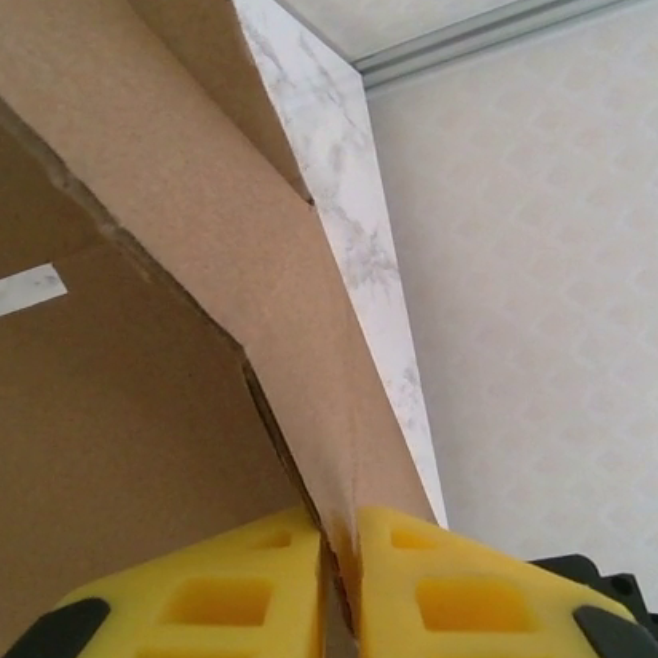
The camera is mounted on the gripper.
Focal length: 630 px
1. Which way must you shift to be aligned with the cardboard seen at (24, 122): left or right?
left
